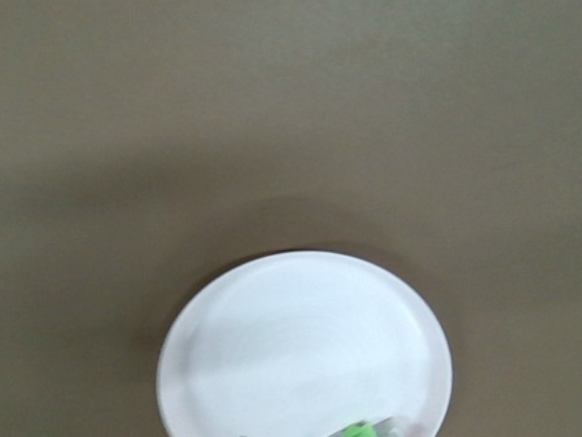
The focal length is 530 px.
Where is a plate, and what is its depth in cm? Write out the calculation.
Location: (301, 346)
Endpoints: (159, 362), (450, 362)
Size in pixels = 450 - 159 = 291 px
Actual size ≈ 18.3 cm
Depth = focal length × actual size / size in pixels = 530 × 18.3 / 291 = 33.3 cm
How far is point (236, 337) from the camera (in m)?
0.338
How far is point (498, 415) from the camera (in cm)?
36.4
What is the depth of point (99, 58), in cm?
28.7
